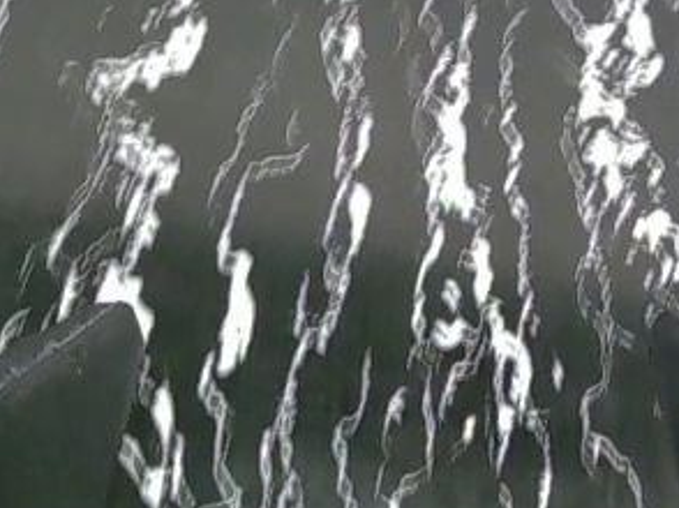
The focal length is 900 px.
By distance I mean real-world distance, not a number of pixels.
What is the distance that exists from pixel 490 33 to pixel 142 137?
0.709ft

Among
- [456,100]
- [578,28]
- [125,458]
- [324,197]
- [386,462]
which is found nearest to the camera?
[125,458]

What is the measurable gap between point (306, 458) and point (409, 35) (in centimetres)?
24.3

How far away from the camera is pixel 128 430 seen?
0.400 m

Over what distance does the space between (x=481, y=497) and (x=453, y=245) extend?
0.419 feet

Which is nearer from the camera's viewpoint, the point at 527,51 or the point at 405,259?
the point at 405,259

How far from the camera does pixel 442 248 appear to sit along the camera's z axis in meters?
0.470

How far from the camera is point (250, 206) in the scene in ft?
1.476

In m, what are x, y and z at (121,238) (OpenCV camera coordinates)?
(-0.101, -0.007, 0.427)

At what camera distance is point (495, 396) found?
0.451 metres

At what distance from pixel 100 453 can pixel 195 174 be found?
1.049 ft

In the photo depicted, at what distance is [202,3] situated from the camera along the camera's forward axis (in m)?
0.481

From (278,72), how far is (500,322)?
0.577 feet

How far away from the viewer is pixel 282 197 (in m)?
0.456

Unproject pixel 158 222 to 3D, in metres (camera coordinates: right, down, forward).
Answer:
(-0.085, -0.015, 0.434)

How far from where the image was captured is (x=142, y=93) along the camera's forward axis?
454mm

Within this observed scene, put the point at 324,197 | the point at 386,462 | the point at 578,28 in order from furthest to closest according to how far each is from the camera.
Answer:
the point at 578,28 > the point at 324,197 > the point at 386,462

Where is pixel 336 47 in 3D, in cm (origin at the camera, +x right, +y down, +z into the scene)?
(-0.2, -11.4, 49.4)

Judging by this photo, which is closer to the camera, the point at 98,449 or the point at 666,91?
the point at 98,449

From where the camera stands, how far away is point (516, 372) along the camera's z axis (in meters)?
0.459

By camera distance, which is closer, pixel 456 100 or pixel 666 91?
pixel 456 100

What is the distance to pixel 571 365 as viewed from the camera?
46.9cm
